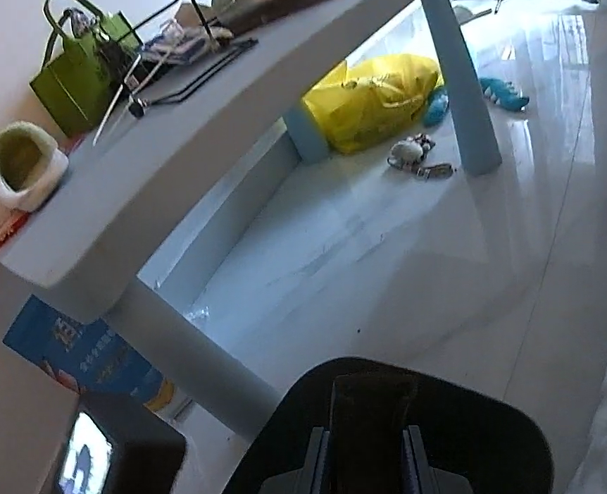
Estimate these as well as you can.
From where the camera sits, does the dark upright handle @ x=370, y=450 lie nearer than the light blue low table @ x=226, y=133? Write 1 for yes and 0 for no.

1

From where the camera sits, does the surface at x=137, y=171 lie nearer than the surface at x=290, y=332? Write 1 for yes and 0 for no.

1

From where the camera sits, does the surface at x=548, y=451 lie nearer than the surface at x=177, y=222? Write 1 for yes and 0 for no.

1

